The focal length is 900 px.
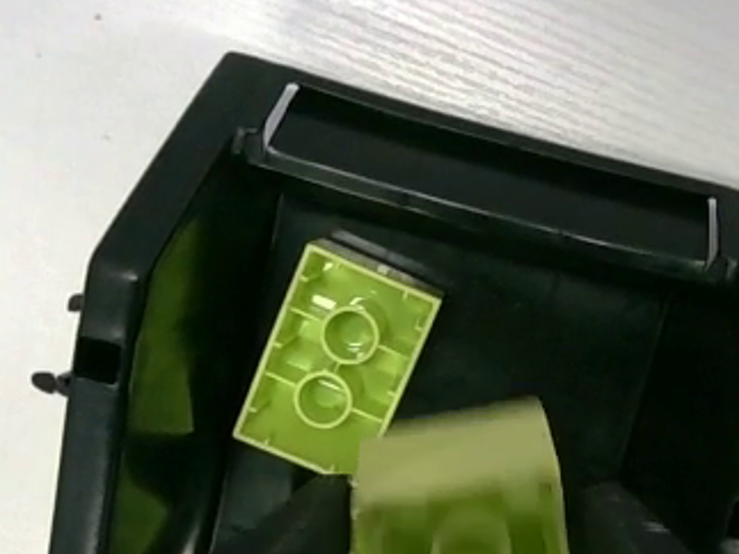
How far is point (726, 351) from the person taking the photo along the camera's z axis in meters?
0.162

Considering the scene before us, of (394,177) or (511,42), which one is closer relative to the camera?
(394,177)

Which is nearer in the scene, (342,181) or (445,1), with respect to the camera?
(342,181)

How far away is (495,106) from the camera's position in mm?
218

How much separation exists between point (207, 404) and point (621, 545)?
0.116 metres

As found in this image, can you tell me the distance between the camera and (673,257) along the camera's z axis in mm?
171

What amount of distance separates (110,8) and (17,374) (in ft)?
0.303

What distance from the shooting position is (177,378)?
17.8 centimetres

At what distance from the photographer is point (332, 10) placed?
0.724ft

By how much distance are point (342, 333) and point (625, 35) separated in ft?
0.317

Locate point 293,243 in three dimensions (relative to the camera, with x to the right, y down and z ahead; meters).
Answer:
(-0.017, -0.007, 0.222)

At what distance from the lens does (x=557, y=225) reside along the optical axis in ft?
0.573

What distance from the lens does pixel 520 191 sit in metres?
0.179

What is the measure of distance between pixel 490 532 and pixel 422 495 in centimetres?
1.4

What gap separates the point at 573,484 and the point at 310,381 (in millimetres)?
72

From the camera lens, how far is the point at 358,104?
0.611 feet

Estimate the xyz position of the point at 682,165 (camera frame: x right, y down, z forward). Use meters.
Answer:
(0.076, -0.027, 0.213)

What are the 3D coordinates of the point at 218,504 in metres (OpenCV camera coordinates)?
(-0.037, 0.056, 0.222)

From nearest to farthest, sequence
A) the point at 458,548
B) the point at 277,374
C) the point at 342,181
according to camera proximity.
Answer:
the point at 458,548, the point at 342,181, the point at 277,374

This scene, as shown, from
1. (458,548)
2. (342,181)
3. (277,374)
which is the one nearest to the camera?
(458,548)

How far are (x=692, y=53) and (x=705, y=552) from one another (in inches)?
4.79

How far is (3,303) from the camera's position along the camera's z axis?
237mm

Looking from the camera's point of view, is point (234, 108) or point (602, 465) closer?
point (234, 108)
